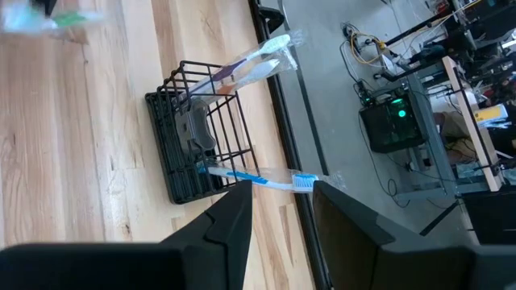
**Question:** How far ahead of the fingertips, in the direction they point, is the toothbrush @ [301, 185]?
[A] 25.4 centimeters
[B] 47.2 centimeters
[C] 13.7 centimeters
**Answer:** [C] 13.7 centimeters

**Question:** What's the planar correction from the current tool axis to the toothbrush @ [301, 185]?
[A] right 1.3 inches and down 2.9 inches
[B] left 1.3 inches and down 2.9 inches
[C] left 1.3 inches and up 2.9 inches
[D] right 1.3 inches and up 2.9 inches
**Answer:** [A] right 1.3 inches and down 2.9 inches

